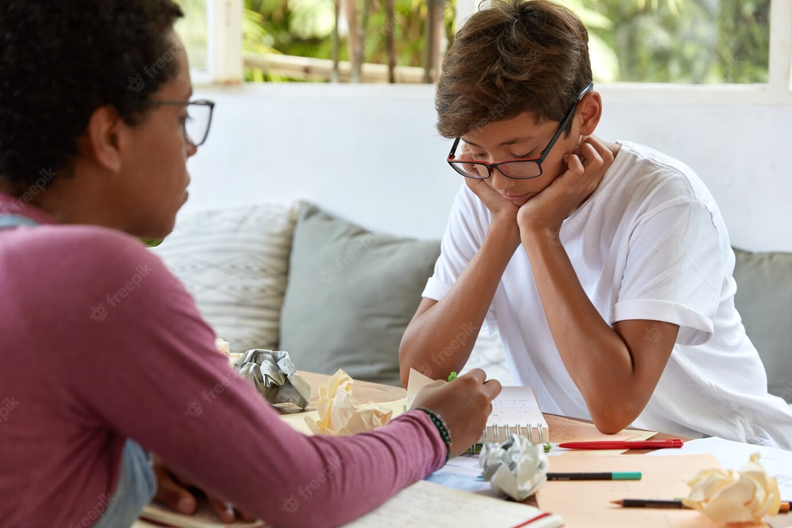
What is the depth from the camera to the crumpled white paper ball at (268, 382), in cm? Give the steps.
Opposite edges: (246, 351), (306, 407)
Physical span parallel to the image plane ≈ 14.1 cm
Span in the image = √((306 − 246)² + (407 − 351)²) = 82 px
Focal length ≈ 800 px
Distance from the camera = focal length × physical span ÷ span in the image = 800 × 14.1 ÷ 82 = 137.6 cm
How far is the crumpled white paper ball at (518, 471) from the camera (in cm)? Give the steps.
Opposite edges: (479, 465), (549, 465)
Physical span parallel to the image plane ≈ 8.5 cm
Span in the image = 549 − 479 = 70 px
Distance from the camera = focal length × physical span ÷ span in the image = 800 × 8.5 ÷ 70 = 97.1 cm
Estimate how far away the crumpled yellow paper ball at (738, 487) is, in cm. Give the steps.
Opposite edges: (683, 500), (781, 500)
Physical span parallel to the image plane ≈ 11.2 cm
Span in the image = 781 − 683 = 98 px
Distance from the camera = focal length × physical span ÷ span in the image = 800 × 11.2 ÷ 98 = 91.4 cm
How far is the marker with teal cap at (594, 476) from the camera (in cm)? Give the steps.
Opposite edges: (546, 476), (642, 476)
Physical span parallel to the image plane ≈ 12.7 cm
Span in the image = 642 − 546 = 96 px
Distance from the camera = focal length × physical span ÷ span in the image = 800 × 12.7 ÷ 96 = 105.8 cm
